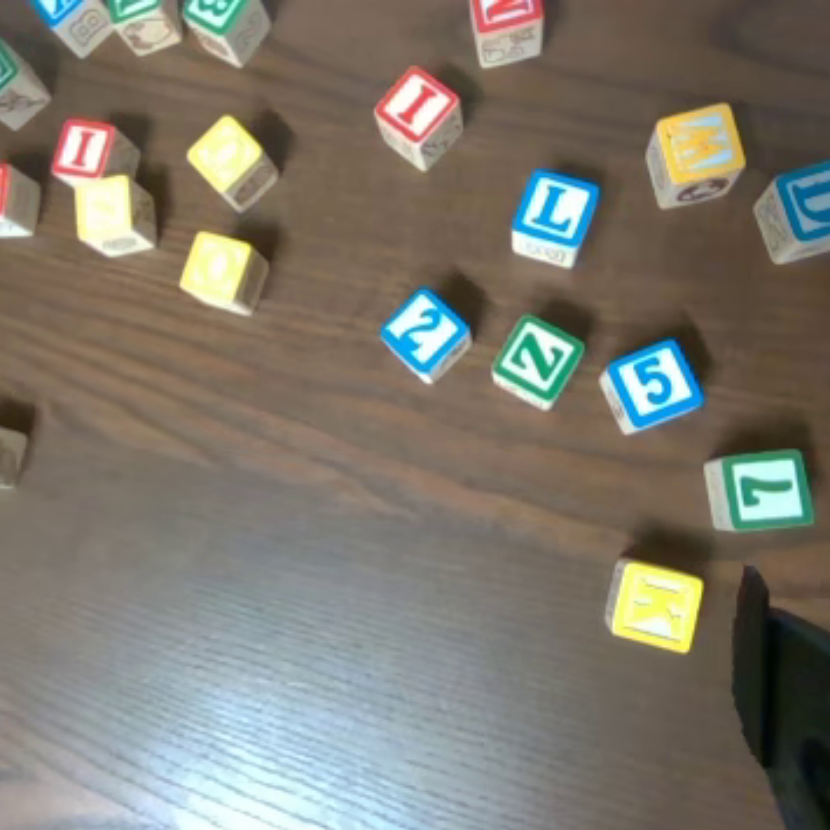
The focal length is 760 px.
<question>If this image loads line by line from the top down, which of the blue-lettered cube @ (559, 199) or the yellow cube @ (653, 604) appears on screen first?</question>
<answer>the blue-lettered cube</answer>
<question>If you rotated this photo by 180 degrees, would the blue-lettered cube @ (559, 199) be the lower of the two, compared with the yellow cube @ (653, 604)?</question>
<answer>yes</answer>
